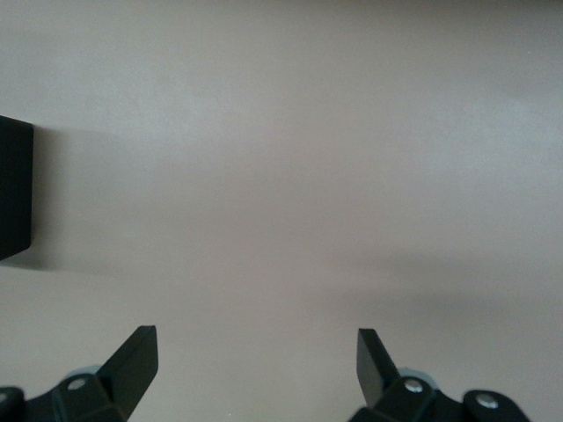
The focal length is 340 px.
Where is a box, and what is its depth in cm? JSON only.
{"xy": [14, 190], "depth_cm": 54.9}
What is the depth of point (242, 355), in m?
0.622
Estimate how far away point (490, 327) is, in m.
0.602
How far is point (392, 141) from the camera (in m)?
0.569
